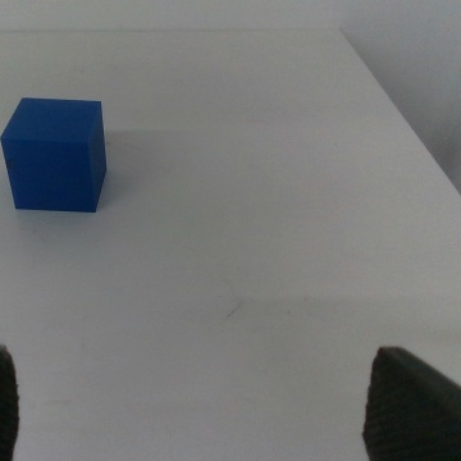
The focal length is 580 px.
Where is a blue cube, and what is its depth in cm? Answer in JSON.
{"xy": [53, 153], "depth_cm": 33.9}
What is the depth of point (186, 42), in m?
0.584
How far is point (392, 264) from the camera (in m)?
0.328
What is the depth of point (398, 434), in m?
0.105
